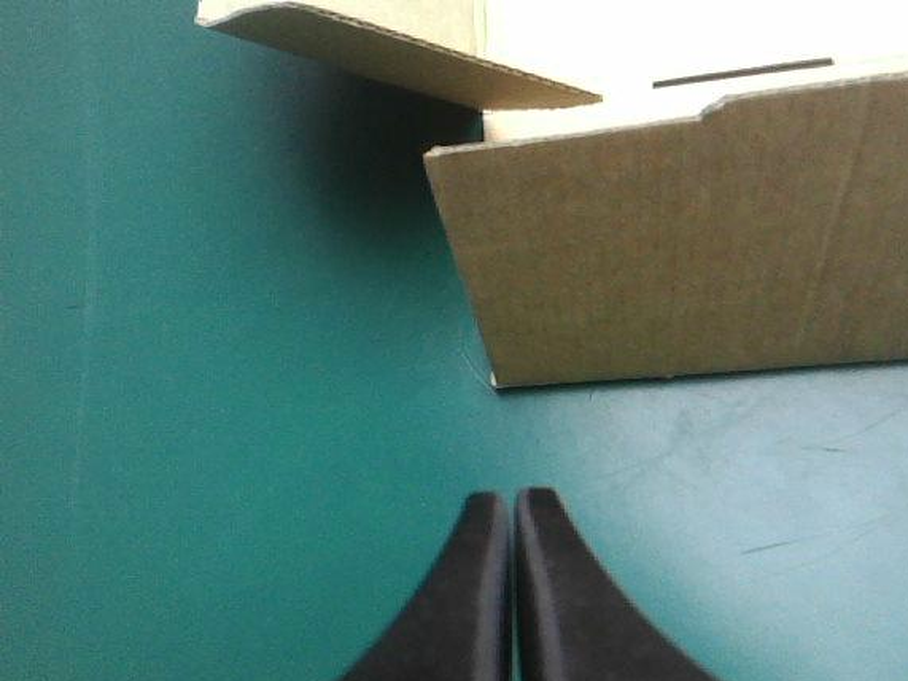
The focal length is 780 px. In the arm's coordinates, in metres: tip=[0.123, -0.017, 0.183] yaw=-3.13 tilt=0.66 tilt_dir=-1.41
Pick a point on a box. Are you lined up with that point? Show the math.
Box: at (729, 186)
Spot straight below the gripper: (557, 560)
Offset right in the image ~ 0.045 m
Offset up in the image ~ 0.074 m
Image right, in the arm's axes = (cos(yaw), sin(yaw)) = (cos(-3.13), sin(-3.13)) = (-1.000, -0.012)
Image up, in the arm's axes = (-sin(yaw), cos(yaw)) = (0.012, -1.000)
Move = offset right * image right + offset up * image up = 0.045 * (-1.000, -0.012) + 0.074 * (0.012, -1.000) = (-0.044, -0.075) m
New position = tip + move = (0.123, -0.017) + (-0.044, -0.075) = (0.079, -0.092) m
Length of the move = sqrt((-0.044)**2 + (-0.075)**2) = 0.087 m
Lined up (within 0.02 m)? 0.087 >= 0.02, so no
